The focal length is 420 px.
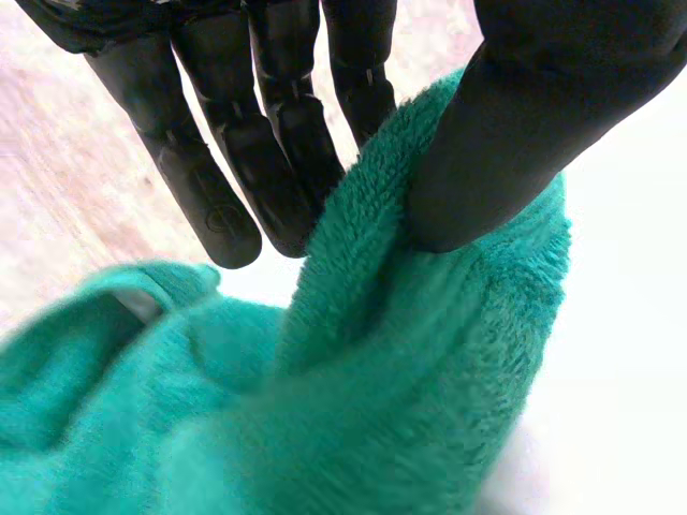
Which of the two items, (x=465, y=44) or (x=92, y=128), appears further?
(x=465, y=44)

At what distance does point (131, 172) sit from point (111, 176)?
25mm

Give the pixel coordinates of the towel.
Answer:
(354, 398)

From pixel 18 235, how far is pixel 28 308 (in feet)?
0.28

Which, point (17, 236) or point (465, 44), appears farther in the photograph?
point (465, 44)

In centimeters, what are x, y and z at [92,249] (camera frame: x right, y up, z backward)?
(-31.9, 1.5, -53.0)

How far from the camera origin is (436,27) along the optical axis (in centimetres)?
84.4

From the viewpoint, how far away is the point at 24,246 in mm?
492

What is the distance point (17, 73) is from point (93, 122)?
0.285 ft

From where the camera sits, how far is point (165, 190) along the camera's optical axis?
57.6 centimetres

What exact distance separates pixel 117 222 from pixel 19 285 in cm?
12.9

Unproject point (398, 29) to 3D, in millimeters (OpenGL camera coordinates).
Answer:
(102, 438, -790)

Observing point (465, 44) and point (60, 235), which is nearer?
point (60, 235)

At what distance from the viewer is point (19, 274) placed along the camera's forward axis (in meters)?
0.49

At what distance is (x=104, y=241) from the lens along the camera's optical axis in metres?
0.54

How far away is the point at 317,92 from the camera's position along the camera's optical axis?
700mm

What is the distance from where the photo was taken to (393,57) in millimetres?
784

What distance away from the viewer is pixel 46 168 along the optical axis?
502mm
